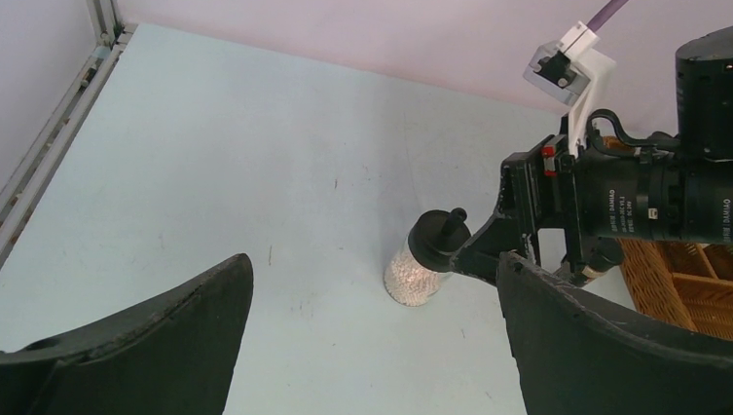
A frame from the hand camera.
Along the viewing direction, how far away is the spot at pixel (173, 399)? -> Around 9.2 centimetres
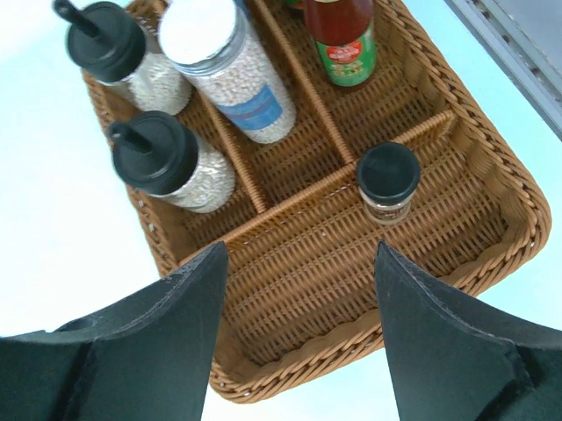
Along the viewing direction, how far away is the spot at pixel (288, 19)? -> Around 40.3 centimetres
